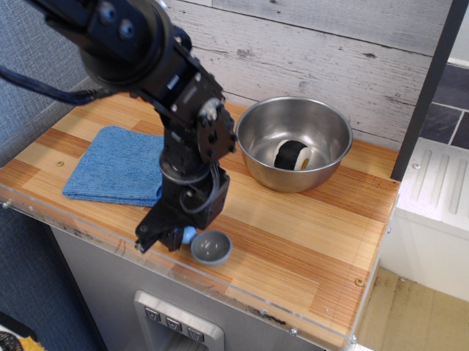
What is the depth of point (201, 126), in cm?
27.7
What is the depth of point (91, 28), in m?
0.17
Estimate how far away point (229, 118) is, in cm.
32.5
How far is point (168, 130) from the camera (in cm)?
31.1
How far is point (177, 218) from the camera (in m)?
0.36
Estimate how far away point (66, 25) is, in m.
0.18
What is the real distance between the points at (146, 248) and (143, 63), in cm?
19.7
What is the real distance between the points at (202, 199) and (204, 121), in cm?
7.6
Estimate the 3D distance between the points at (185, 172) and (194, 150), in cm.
2.4
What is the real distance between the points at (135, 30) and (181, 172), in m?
0.15
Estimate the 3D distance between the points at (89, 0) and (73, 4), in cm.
0.8
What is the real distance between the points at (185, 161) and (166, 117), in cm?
3.5
